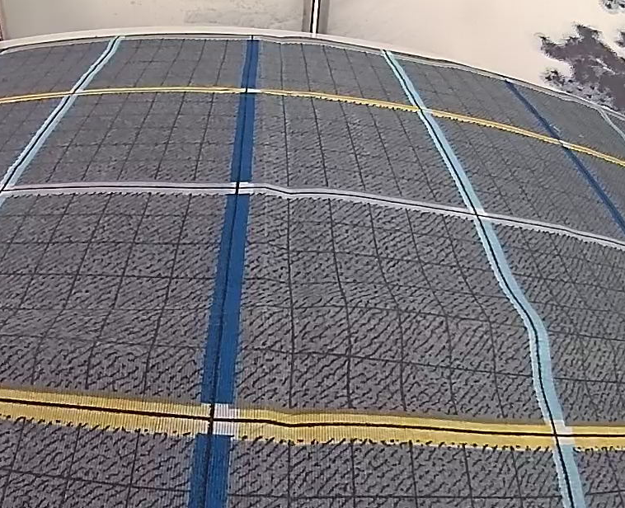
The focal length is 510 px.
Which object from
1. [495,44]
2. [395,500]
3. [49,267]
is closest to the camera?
[395,500]

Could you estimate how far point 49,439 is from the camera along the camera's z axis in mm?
110

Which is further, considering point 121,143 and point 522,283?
point 121,143

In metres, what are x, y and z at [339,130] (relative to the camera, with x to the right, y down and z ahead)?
(0.015, -0.064, 0.258)

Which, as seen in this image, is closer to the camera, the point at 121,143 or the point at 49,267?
the point at 49,267

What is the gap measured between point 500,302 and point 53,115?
0.786ft

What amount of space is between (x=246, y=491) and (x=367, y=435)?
35 millimetres

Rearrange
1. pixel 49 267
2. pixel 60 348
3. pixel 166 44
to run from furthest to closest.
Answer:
pixel 166 44, pixel 49 267, pixel 60 348

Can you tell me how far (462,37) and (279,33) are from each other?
37.3cm

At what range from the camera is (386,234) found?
19.3 cm

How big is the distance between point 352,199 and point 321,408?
102mm

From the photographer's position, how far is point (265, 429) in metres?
0.123

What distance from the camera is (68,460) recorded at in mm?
107

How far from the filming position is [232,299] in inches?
6.13

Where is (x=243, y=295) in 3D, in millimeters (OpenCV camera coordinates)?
(-21, 13, 158)

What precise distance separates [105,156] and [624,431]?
0.770 ft

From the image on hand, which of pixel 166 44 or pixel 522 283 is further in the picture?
pixel 166 44

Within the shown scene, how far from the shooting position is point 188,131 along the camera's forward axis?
0.240 meters

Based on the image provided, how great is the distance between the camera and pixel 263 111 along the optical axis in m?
0.265

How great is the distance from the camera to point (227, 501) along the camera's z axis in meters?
0.106

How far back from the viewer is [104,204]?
0.614 feet

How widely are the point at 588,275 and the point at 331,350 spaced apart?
13.0cm

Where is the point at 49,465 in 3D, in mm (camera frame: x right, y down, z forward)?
(-64, 50, 104)
